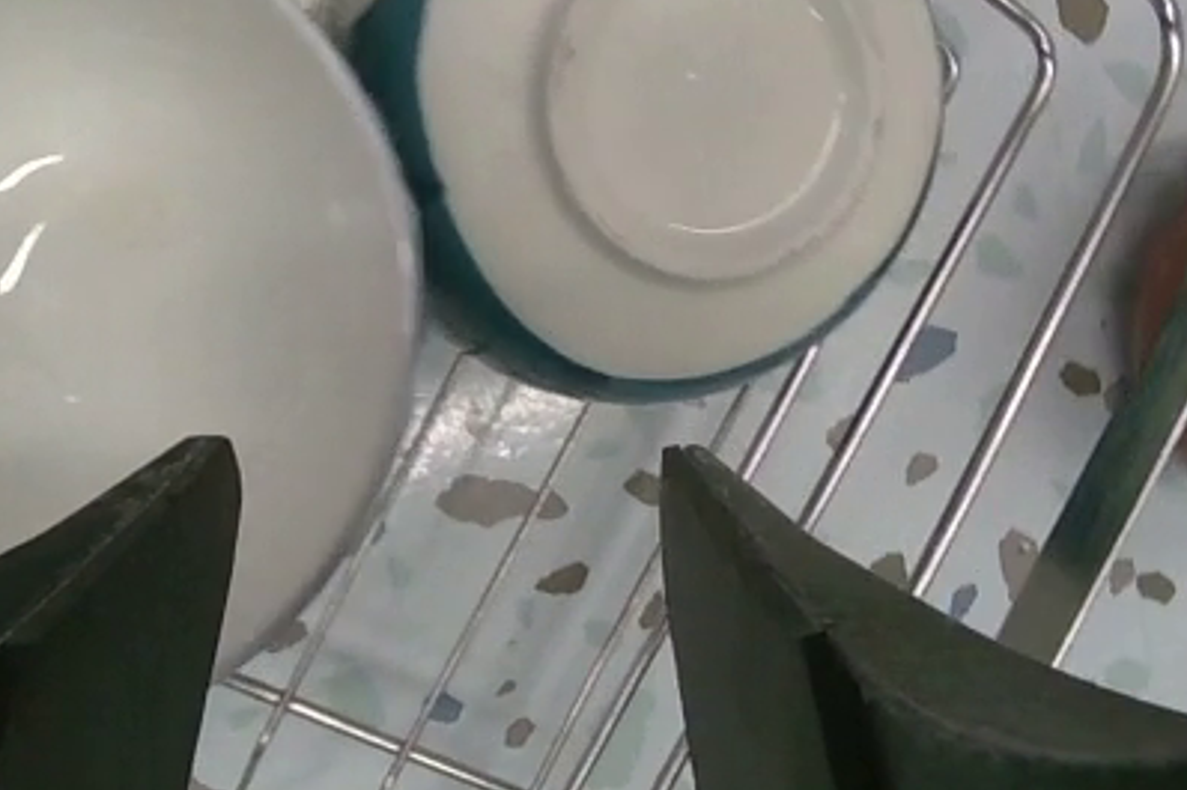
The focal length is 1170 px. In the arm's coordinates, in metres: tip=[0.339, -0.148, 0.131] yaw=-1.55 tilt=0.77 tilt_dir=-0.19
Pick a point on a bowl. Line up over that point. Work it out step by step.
Bowl: pixel (4, 198)
Spot straight below the gripper: (362, 330)
Error right in the picture ≈ -0.064 m
Error up in the picture ≈ 0.031 m
Picture right, in the arm's axes = (cos(yaw), sin(yaw)) = (cos(-1.55), sin(-1.55)) = (0.021, -1.000)
Picture up, in the arm's axes = (-sin(yaw), cos(yaw)) = (1.000, 0.021)
Move = error right · picture right + error up · picture up = -0.064 · (0.021, -1.000) + 0.031 · (1.000, 0.021) = (0.030, 0.065) m
Goal = tip + move = (0.339, -0.148) + (0.030, 0.065) = (0.369, -0.083) m
Distance to move = √(0.030² + 0.065²) = 0.072 m
Lined up before the move (within 0.02 m)? 0.072 ≥ 0.02, so no
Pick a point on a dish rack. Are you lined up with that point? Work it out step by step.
Dish rack: pixel (302, 684)
Spot straight below the gripper: (362, 330)
Error right in the picture ≈ -0.014 m
Error up in the picture ≈ -0.084 m
Picture right, in the arm's axes = (cos(yaw), sin(yaw)) = (cos(-1.55), sin(-1.55)) = (0.021, -1.000)
Picture up, in the arm's axes = (-sin(yaw), cos(yaw)) = (1.000, 0.021)
Move = error right · picture right + error up · picture up = -0.014 · (0.021, -1.000) + (-0.084) · (1.000, 0.021) = (-0.084, 0.012) m
Goal = tip + move = (0.339, -0.148) + (-0.084, 0.012) = (0.255, -0.136) m
Distance to move = √((-0.084)² + 0.012²) = 0.085 m
Lined up (within 0.02 m)? 0.085 ≥ 0.02, so no
